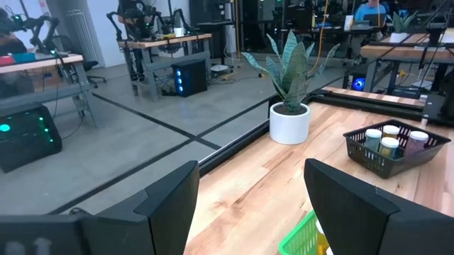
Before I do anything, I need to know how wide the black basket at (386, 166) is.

15.8 centimeters

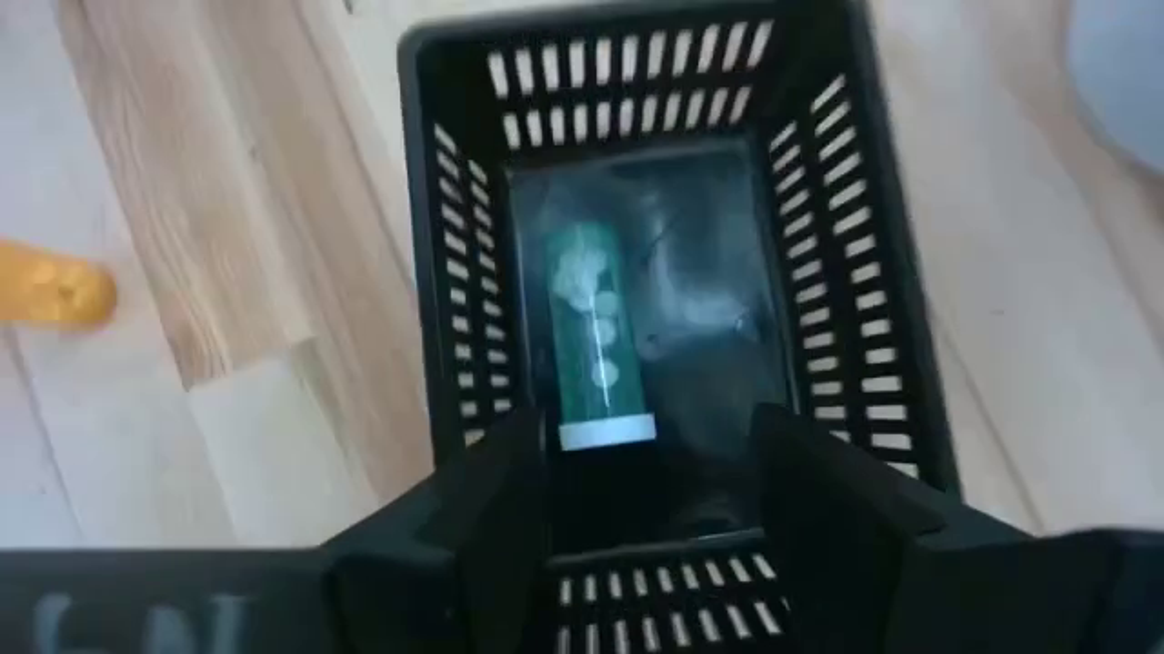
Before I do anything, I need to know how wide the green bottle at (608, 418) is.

2.4 centimeters

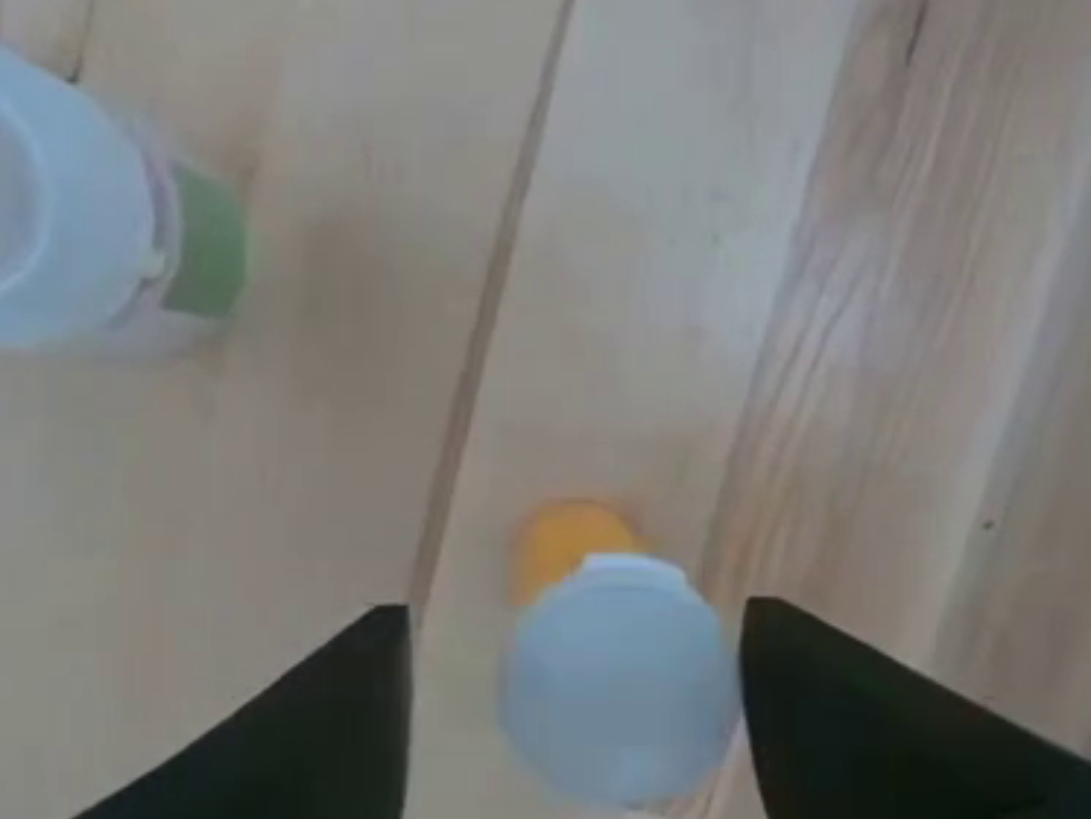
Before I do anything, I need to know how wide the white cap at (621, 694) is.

2.5 centimeters

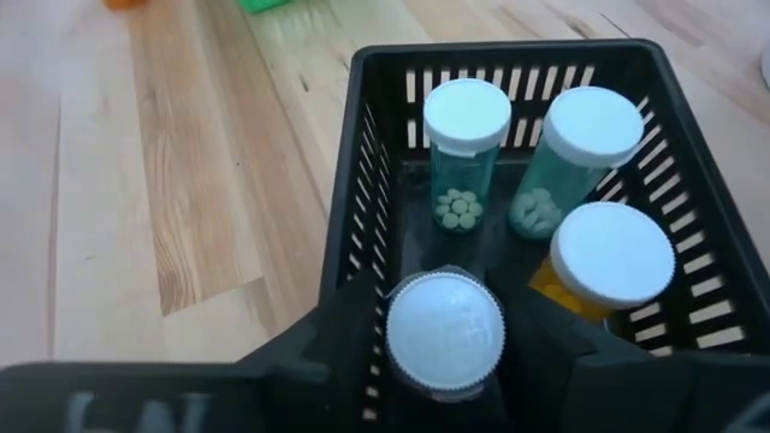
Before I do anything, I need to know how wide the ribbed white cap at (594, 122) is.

2.7 centimeters

